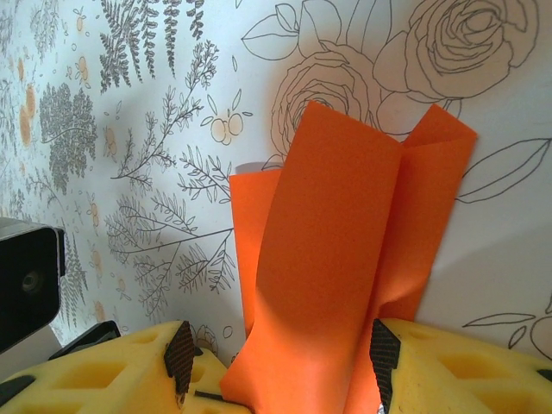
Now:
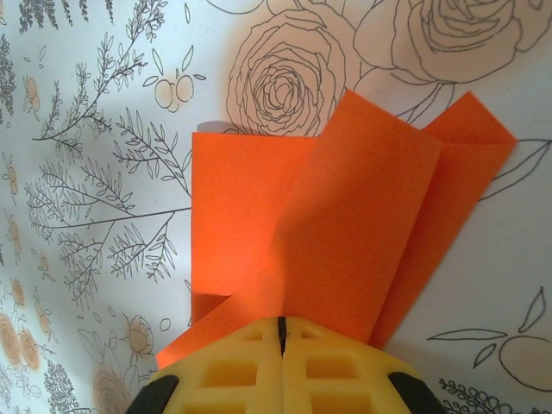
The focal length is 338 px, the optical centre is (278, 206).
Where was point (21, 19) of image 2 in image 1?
[102, 82]
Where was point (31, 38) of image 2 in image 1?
[109, 96]
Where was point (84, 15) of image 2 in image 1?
[152, 73]
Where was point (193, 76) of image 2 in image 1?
[242, 113]
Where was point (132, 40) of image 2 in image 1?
[190, 89]
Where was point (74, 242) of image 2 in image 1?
[147, 264]
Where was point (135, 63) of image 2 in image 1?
[194, 107]
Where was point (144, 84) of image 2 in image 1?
[201, 124]
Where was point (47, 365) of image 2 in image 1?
hidden
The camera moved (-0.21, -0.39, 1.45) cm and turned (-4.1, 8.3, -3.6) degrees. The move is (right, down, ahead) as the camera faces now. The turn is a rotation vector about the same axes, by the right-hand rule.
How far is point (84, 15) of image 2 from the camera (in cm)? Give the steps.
In image 1: (152, 73)
Lens distortion: small
Without the rotation = (152, 73) rotated by (4.1, -8.3, 3.6) degrees = (98, 24)
Parallax in x = 98 - 84 = 14 px
Pixels from centre = 98 - 278 = -180 px
Depth = (focal length * move right - pixels from centre * move ahead) / parallax = (338 * (-0.21) - (-180) * 1.45) / 14 = (-70.98 - (-261)) / 14 = 190.02 / 14 = 13.6 cm
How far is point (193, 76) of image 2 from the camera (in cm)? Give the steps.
In image 1: (242, 113)
Lens distortion: small
Without the rotation = (242, 113) rotated by (4.1, -8.3, 3.6) degrees = (197, 80)
Parallax in x = 197 - 193 = 4 px, too small to triangulate
Depth: about 10.3 cm
